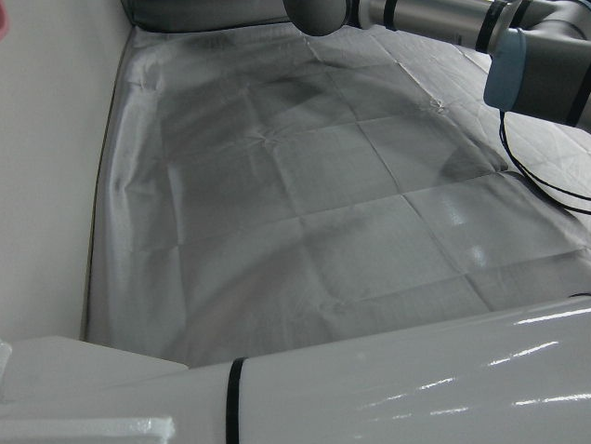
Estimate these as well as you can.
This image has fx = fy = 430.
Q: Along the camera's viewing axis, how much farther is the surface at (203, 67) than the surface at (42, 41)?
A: Around 0.444 m.
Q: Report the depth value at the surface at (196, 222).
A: Around 0.652 m.
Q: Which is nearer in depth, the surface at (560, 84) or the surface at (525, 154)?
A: The surface at (560, 84).
